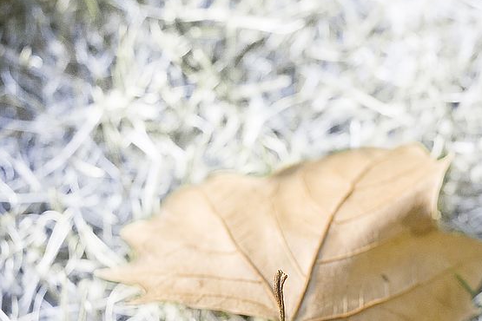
Prompt: Please report the distance between the lens and the spot at (19,81). Give it in cm.
Response: 39.9 cm

Prompt: Estimate the depth separation of the spot at (103,16) relative to the leaf stem at (280,300). Give it in cm.
Response: 7.1 cm

Prompt: Is the spot at (161,292) out past 20 cm from the camera?
Response: yep

Prompt: At what distance from the camera does the tan leaf half appear? Give it in cm.
Response: 34.4 cm

